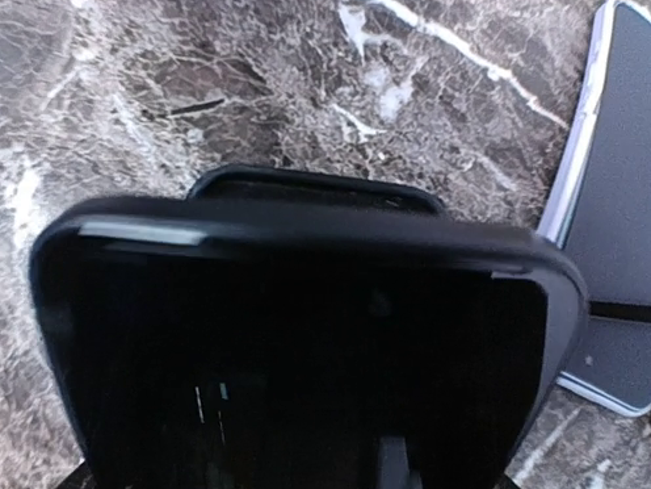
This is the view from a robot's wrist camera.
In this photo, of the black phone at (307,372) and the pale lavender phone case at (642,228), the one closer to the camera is the black phone.
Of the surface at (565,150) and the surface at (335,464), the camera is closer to the surface at (335,464).
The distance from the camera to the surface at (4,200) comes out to 122 mm.
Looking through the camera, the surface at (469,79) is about 141 mm away.
